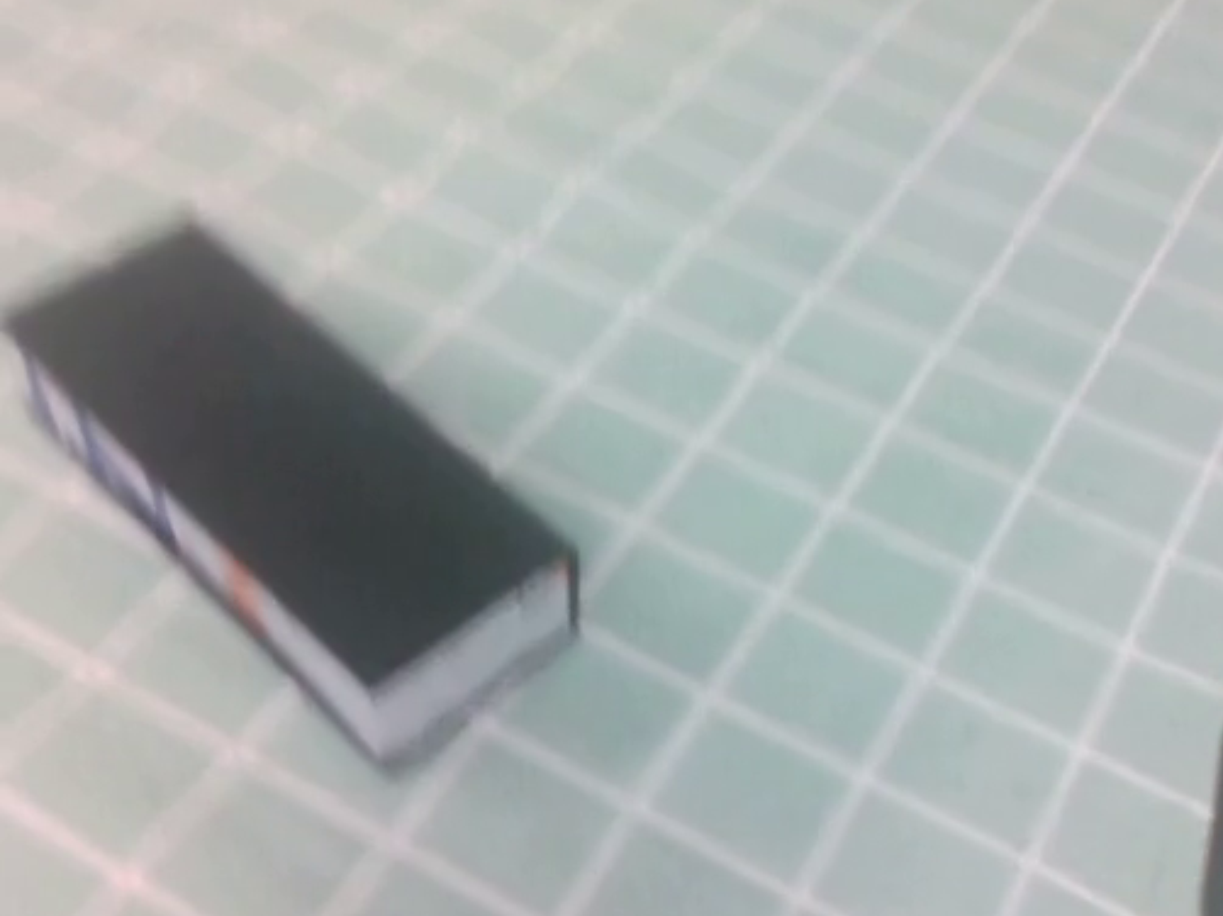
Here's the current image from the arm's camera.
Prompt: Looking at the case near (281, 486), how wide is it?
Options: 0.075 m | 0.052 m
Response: 0.075 m

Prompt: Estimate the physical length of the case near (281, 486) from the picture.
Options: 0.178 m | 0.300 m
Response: 0.178 m

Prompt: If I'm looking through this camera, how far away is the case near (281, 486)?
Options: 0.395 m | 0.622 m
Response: 0.395 m

